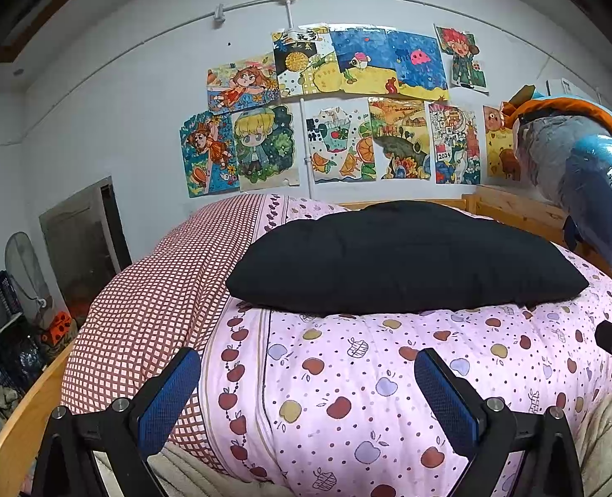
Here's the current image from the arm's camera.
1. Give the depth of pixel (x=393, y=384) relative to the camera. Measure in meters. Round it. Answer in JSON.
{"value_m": 0.18}
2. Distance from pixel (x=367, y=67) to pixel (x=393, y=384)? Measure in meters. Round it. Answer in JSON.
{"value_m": 1.13}
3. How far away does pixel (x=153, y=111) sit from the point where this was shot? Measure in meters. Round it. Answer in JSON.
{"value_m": 0.94}
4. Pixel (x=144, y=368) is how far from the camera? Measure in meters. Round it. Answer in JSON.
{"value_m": 0.23}
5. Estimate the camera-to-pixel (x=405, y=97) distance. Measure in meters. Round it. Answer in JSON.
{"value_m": 0.91}
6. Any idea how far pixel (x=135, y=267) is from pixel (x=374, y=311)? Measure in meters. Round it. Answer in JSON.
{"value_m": 0.40}
